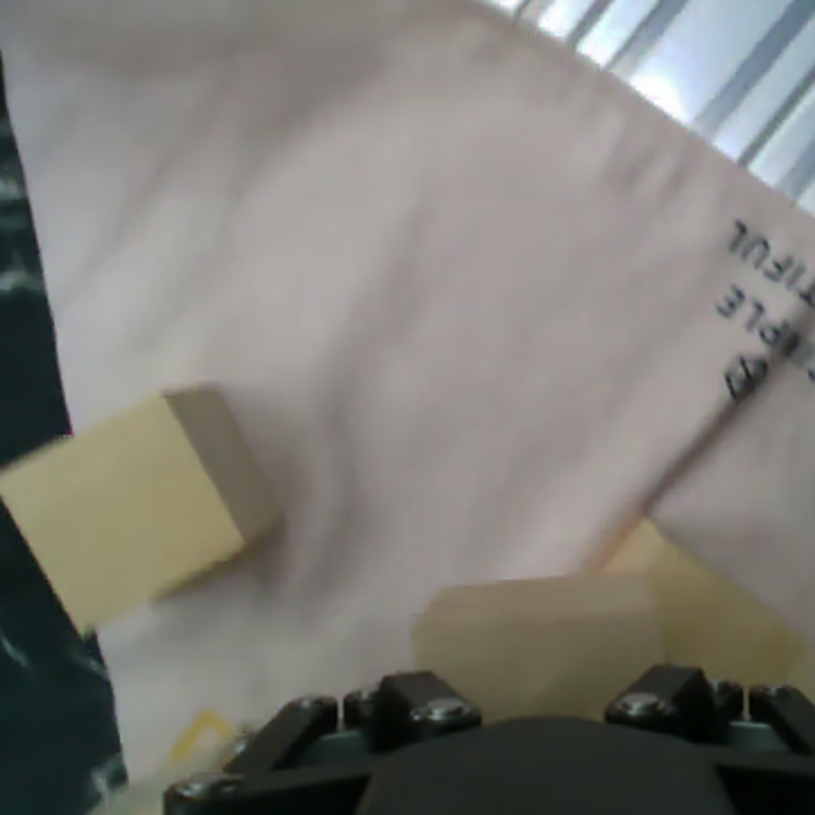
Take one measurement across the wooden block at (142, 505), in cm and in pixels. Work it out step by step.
Actual span ≈ 5.7 cm
Edges: (99, 424), (182, 579)
Span in pixels = √((182 − 99)² + (579 − 424)²) = 176 px
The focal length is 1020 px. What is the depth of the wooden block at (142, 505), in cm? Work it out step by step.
Depth = focal length × actual span / span in pixels = 1020 × 5.7 / 176 = 33.0 cm
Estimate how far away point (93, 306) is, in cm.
38.8
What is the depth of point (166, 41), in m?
0.386
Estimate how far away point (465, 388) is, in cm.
39.4
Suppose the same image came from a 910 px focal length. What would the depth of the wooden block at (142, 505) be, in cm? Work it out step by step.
Depth = focal length × actual span / span in pixels = 910 × 5.7 / 176 = 29.5 cm
